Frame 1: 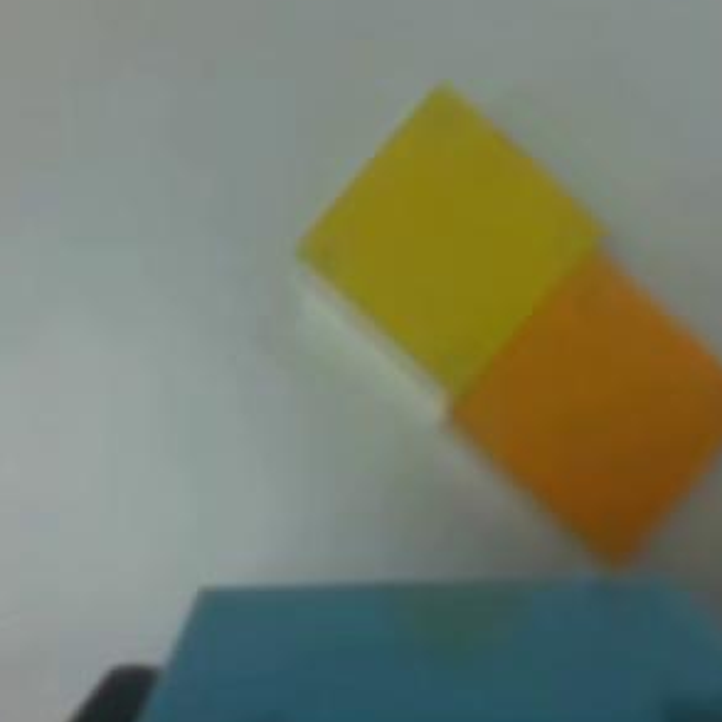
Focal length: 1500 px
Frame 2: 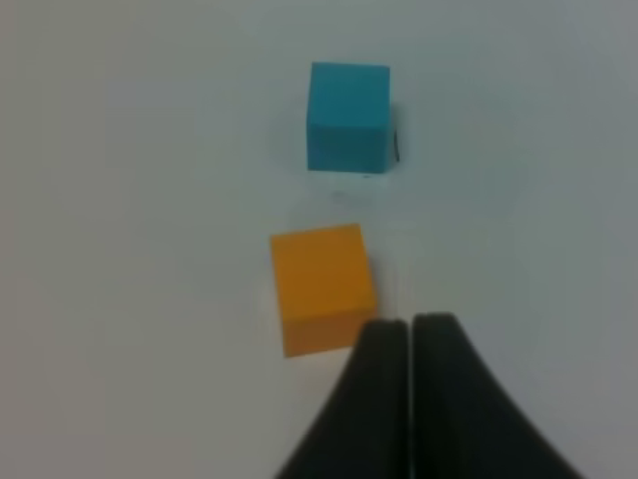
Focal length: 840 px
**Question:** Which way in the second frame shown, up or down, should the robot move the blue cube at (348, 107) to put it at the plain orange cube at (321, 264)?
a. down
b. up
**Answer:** a.

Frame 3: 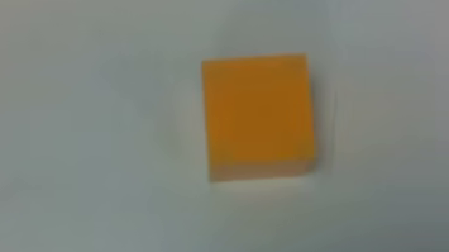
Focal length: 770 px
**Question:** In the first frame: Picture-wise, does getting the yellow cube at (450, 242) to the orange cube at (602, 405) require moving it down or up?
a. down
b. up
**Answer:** a.

